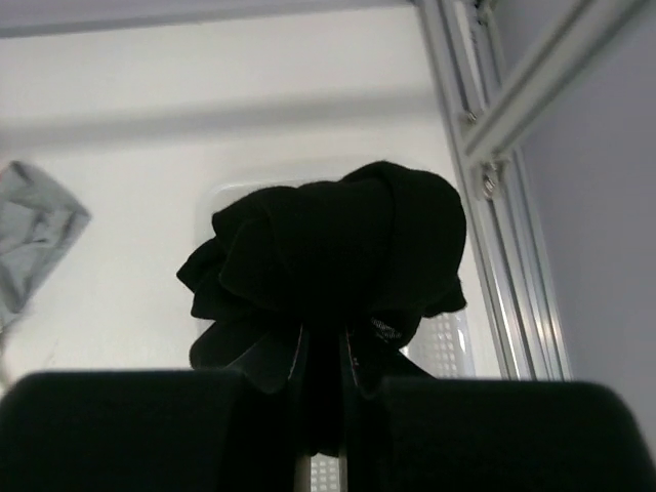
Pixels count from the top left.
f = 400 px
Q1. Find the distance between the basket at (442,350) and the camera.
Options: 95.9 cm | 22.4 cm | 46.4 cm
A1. 46.4 cm

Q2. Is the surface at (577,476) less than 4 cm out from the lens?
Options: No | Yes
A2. Yes

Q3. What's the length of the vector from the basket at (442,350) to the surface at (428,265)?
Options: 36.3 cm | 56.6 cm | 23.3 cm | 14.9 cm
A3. 36.3 cm

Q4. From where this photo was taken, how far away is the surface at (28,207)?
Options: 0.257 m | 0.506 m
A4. 0.506 m

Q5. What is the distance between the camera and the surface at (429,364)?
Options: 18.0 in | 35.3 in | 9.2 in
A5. 18.0 in

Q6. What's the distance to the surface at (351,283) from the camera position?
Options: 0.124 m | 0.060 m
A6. 0.124 m

